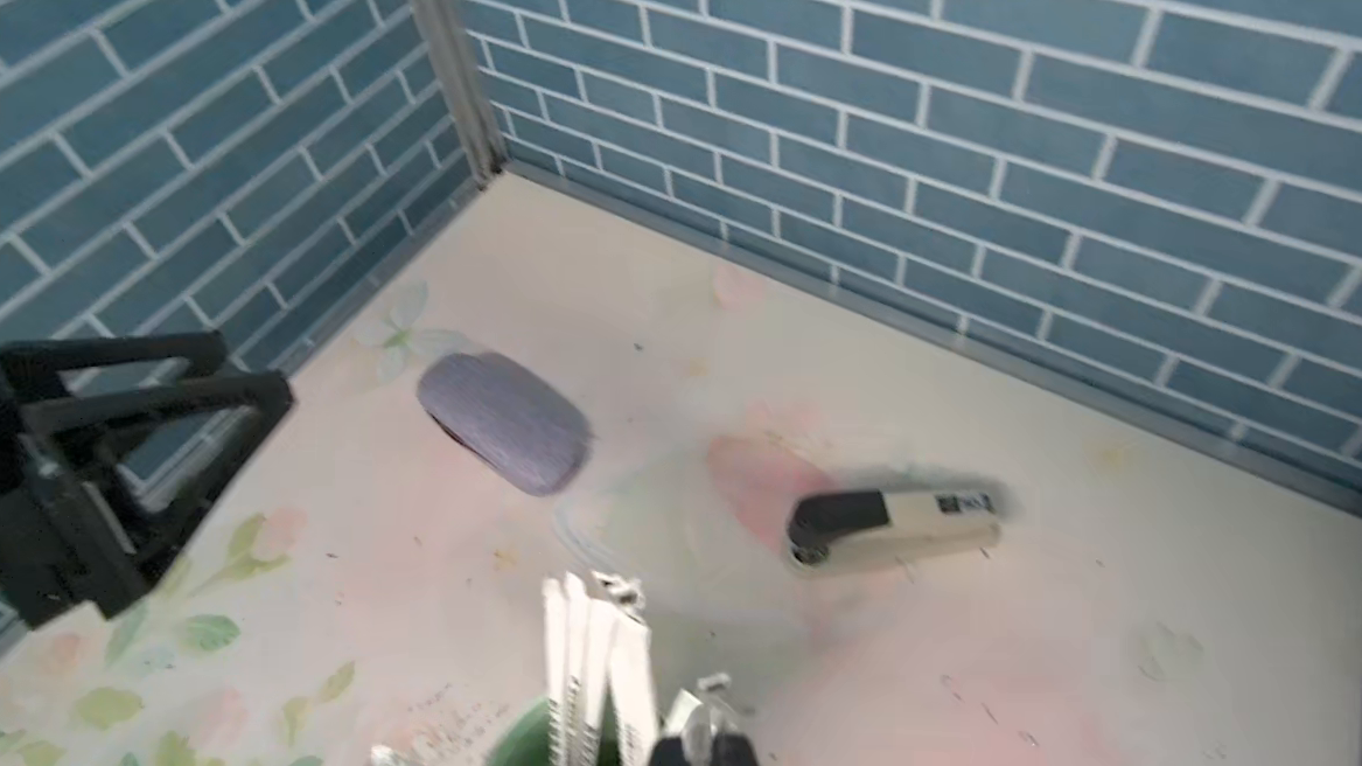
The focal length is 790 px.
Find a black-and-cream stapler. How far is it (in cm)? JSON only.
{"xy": [895, 528], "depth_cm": 54.4}
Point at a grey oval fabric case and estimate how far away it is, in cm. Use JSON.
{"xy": [510, 434], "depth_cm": 63.2}
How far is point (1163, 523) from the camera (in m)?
0.58
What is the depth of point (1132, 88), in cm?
48.3
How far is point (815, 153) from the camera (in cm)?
67.6
